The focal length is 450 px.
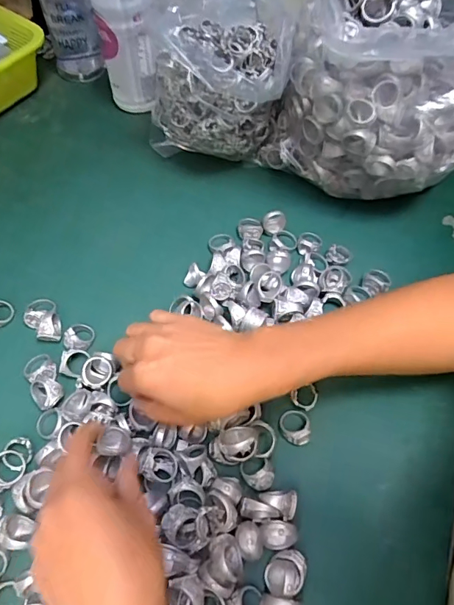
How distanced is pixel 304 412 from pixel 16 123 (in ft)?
1.61

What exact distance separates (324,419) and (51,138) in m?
0.46

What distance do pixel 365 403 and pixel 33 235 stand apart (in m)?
0.38

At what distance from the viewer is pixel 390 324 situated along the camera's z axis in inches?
12.57

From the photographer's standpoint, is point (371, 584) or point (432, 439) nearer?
point (371, 584)

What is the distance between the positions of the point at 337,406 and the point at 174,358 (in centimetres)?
15.9

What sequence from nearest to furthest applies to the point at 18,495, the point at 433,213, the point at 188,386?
the point at 188,386 → the point at 18,495 → the point at 433,213

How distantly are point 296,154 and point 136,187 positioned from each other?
0.18 metres

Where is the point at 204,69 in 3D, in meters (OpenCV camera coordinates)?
(-0.021, -0.217, 0.413)

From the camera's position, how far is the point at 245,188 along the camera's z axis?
505 millimetres

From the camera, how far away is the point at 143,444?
34.9cm

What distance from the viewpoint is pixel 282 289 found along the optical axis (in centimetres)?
42.8

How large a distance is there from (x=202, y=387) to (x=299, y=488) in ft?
0.42

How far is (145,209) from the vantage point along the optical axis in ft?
1.65

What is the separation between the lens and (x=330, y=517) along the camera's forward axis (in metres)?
0.35

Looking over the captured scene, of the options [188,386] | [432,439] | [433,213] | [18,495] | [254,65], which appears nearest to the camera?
[188,386]

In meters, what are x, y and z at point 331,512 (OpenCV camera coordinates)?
(0.078, 0.157, 0.347)

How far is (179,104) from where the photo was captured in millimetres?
450

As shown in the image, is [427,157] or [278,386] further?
[427,157]

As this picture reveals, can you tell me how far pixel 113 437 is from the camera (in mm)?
343

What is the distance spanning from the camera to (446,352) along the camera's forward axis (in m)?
0.33

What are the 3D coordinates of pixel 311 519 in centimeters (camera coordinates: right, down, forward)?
(6.2, 16.0, 34.4)
